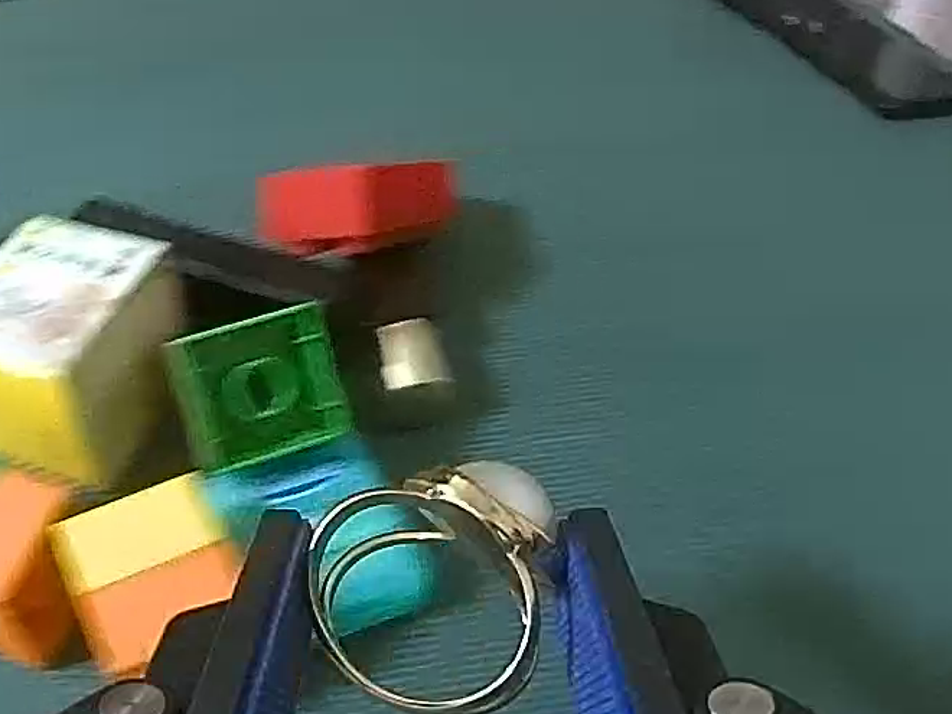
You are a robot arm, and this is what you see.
Input: If a vertical crop line were drawn between the red block at 387,202 and the black phone, which side, left or right, should you keep to retain the black phone?
Output: right
Input: If this photo were printed on thin paper and viewed through the back against a light, would the black phone appear to the right or left of the red block at 387,202?
Output: left
Input: For the black phone and the red block at 387,202 to be equally far from the camera by moving only the red block at 387,202, should the red block at 387,202 go away from the camera or toward the camera?
Output: away from the camera
Input: If the gripper traveled in a straight line from the camera to each object, which trip would be longer, the black phone or the red block at 387,202?
Output: the black phone
Input: In a top-to-bottom list of what's in the photo, would the black phone be placed ahead of the red block at 387,202?
Output: yes
